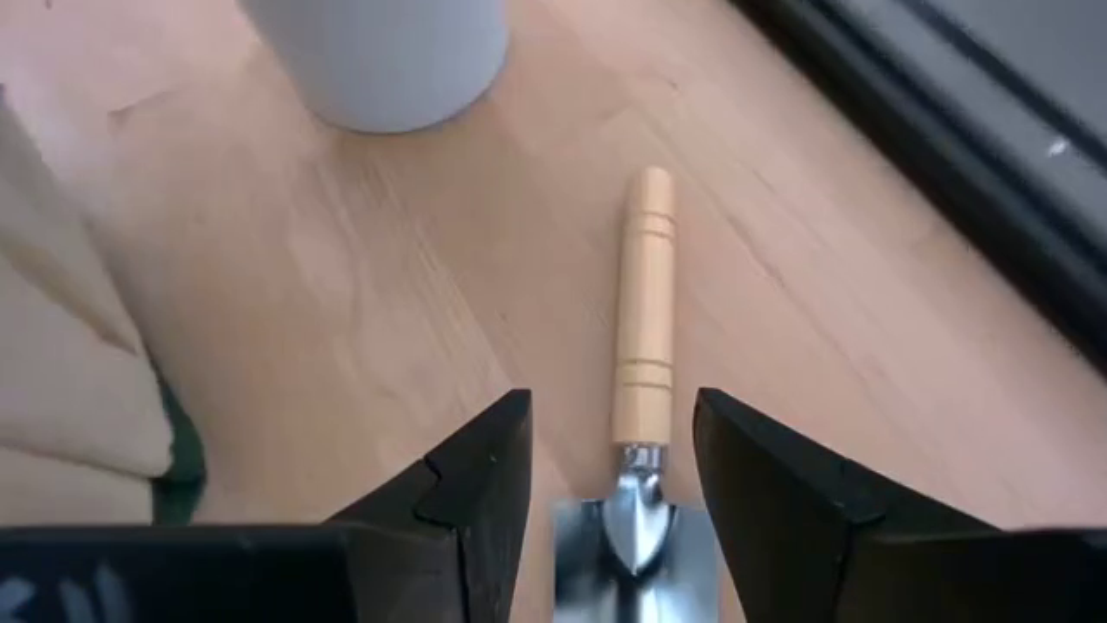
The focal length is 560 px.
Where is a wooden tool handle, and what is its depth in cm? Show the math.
Position in the image: (647, 279)
Edge pixels: (620, 305), (674, 306)
Apparent span = √((674 - 620)² + (306 - 305)²) = 54 px
Physical span ≈ 1.7 cm
Depth = focal length × physical span / apparent span = 560 × 1.7 / 54 = 17.6 cm
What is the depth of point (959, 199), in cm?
19.0
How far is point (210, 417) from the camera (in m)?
0.184
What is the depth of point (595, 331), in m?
0.189
